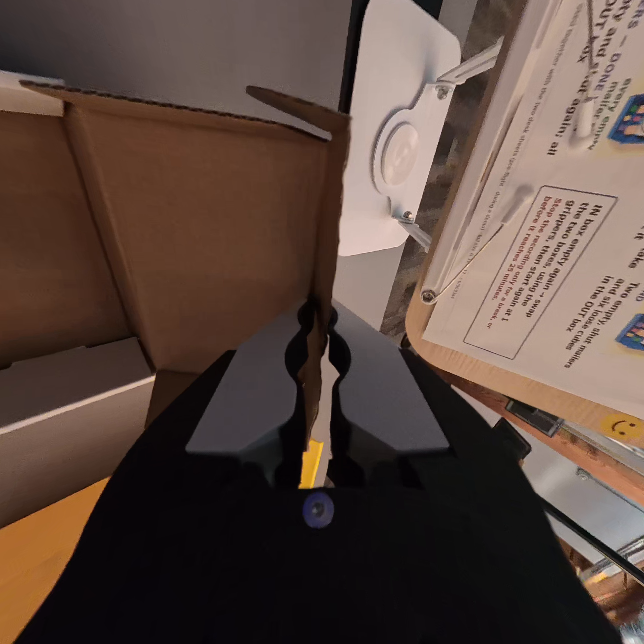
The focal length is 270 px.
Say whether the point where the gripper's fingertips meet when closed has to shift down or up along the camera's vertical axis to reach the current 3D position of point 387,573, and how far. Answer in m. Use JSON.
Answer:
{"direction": "down", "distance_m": 0.053}

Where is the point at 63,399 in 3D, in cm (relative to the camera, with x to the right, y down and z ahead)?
(-15.6, 4.7, 16.2)

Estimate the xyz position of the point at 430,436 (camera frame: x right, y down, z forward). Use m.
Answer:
(0.027, 0.029, 0.067)

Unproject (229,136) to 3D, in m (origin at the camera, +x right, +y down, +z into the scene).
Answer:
(-0.040, -0.080, 0.117)

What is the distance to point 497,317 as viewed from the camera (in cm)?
22.0

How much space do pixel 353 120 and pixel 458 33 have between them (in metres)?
0.173

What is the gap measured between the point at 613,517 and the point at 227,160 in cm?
600.5

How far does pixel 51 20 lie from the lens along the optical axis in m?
0.127

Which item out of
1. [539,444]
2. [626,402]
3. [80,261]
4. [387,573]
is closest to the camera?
[387,573]

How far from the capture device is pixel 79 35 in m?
0.134

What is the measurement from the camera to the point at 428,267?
0.223m

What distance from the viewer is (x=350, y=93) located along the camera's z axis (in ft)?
0.806

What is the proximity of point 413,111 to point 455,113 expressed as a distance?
162.3 centimetres

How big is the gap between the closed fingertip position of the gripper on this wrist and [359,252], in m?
0.223

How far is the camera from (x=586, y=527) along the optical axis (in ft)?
12.836

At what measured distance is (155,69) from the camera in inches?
6.18

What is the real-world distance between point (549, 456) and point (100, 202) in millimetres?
5648

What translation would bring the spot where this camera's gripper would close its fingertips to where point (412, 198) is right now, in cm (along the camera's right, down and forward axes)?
(12.5, -15.6, 21.7)

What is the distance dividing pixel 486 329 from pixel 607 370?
8.3 centimetres

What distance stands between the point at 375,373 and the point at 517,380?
0.717 feet

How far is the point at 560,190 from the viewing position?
0.566 feet

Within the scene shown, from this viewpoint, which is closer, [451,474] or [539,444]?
[451,474]

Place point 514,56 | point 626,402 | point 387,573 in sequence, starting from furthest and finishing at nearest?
point 626,402
point 514,56
point 387,573

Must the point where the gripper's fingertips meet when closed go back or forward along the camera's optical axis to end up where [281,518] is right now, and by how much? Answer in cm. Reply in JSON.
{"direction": "back", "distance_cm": 10.4}

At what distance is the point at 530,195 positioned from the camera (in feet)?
0.580

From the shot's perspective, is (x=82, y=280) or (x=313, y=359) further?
(x=82, y=280)

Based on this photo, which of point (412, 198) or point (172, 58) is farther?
point (412, 198)
